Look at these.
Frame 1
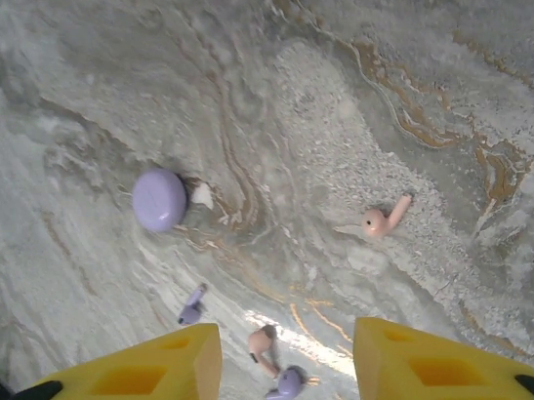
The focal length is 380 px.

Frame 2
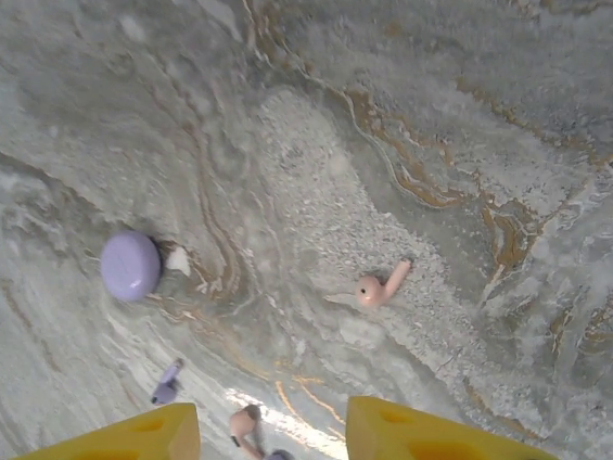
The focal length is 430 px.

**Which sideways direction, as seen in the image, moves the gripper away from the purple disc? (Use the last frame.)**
Right

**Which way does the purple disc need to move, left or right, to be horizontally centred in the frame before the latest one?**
Right

